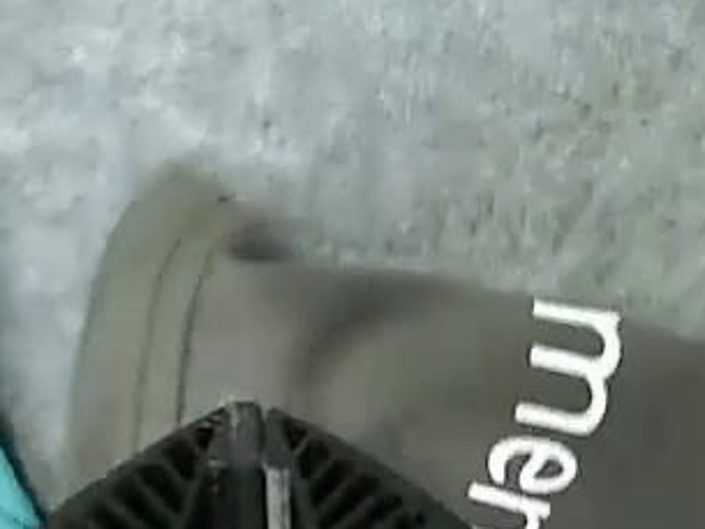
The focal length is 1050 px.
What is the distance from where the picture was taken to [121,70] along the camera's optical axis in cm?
16.2

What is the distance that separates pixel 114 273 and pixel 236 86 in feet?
0.12

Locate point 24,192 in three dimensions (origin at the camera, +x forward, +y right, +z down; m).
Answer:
(0.164, -0.052, -0.011)

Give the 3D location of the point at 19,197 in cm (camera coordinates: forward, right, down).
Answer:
(16.4, -5.3, -1.1)

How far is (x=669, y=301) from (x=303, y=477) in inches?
3.50

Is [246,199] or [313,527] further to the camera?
[246,199]

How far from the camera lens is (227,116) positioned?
16.2cm

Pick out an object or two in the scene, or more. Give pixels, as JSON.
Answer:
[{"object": "olive shirt", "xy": [514, 416]}]

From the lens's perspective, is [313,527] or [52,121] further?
[52,121]

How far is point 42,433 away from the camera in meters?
0.17

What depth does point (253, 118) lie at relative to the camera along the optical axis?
0.16 meters

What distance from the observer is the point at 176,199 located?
6.49 inches

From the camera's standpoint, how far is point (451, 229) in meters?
0.17

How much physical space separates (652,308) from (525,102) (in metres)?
0.04

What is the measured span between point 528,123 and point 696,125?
0.090ft

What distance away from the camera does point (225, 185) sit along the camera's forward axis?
0.542ft

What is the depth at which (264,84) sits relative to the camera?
0.16 m

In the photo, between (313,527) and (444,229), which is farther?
(444,229)
